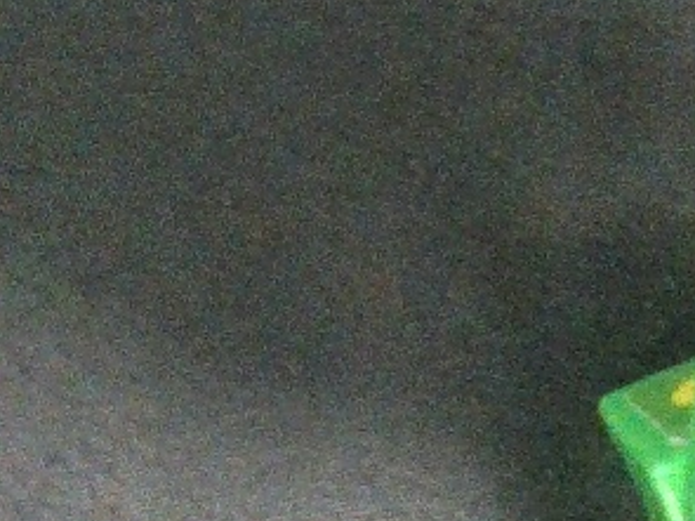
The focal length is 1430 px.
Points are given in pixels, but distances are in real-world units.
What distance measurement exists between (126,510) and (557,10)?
0.07 metres

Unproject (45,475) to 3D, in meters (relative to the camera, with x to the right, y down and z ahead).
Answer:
(-0.034, 0.024, 0.166)

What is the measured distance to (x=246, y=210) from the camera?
0.16 m

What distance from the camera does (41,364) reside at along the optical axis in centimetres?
16.5

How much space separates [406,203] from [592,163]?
0.02m

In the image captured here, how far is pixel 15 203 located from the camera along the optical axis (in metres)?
0.16

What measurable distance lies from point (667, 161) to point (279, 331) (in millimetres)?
48

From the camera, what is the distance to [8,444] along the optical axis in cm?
16.6

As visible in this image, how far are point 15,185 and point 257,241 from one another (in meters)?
0.03

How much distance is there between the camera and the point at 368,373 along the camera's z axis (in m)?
0.16

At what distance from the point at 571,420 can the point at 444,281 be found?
21mm

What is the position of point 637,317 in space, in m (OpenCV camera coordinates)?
(0.032, 0.006, 0.160)

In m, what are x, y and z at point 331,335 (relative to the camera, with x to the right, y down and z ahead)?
(-0.002, 0.009, 0.163)

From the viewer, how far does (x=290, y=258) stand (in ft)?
0.53

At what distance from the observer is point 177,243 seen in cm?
16.3

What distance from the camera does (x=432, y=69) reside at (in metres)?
0.16

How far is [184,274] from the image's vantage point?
163 millimetres

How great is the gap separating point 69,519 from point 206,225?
0.04 m
